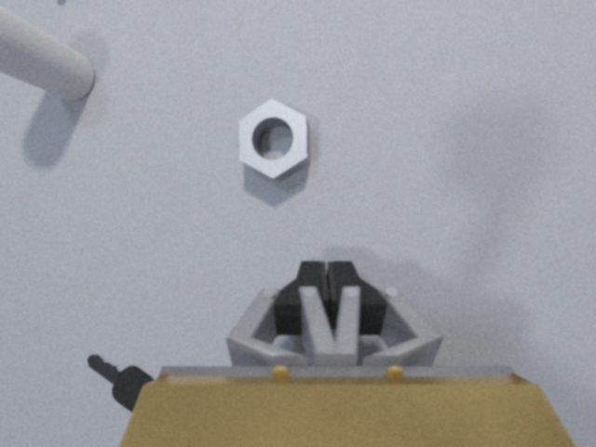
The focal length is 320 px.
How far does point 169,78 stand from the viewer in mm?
174

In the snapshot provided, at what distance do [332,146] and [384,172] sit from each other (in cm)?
2.9

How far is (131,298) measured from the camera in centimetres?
18.2

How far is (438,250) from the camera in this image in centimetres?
15.6

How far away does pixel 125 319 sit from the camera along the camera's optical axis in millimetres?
183

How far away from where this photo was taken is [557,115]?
0.146 m

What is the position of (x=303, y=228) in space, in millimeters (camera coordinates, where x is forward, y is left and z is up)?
(166, -3, -3)

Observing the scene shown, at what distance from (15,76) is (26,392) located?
18.1cm

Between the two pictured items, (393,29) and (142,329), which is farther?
(142,329)

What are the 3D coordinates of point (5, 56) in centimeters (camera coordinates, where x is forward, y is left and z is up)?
(13.7, 12.6, 7.2)

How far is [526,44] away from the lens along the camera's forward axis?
14.7 cm

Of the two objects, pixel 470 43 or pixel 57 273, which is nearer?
pixel 470 43

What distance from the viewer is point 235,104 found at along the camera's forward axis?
0.555 feet

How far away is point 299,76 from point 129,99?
0.096 metres

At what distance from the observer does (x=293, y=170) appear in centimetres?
16.0

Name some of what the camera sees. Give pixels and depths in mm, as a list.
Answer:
- nut (265, 123): 156 mm
- key (121, 380): 181 mm

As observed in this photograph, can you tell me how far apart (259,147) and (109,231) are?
10.0 centimetres
